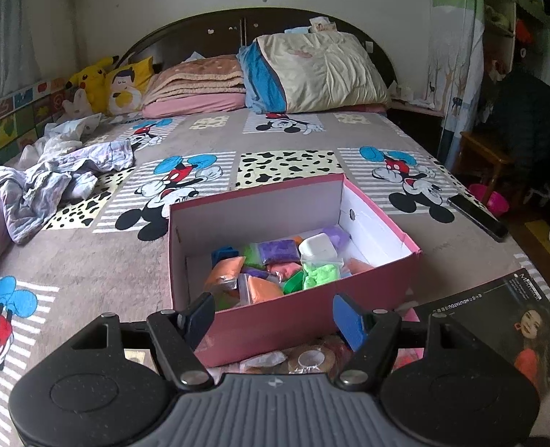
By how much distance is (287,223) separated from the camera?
441mm

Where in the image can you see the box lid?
[501,317]

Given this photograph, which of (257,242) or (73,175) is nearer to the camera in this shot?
(257,242)

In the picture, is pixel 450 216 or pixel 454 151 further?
pixel 454 151

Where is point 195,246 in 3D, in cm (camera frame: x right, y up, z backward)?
(-12.4, -3.6, -41.3)

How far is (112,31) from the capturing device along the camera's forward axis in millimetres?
1248

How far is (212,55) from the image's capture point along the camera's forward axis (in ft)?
4.476

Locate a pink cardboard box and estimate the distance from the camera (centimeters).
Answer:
(313, 313), 26.1 centimeters

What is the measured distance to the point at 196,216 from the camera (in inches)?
15.17

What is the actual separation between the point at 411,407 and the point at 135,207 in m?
0.613

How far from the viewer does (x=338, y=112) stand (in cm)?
109.7

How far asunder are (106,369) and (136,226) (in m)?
0.498

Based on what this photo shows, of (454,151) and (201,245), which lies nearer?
(201,245)

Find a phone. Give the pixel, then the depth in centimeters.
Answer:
(476, 215), 48.6 centimeters

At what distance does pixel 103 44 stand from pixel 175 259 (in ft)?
6.339

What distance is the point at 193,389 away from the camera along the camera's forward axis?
55mm

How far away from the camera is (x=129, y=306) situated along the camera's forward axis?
344 mm

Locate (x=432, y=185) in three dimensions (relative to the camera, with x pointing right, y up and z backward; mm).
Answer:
(399, 99, -600)

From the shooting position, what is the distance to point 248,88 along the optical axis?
3.605 ft

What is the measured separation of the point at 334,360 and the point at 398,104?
5.296 ft
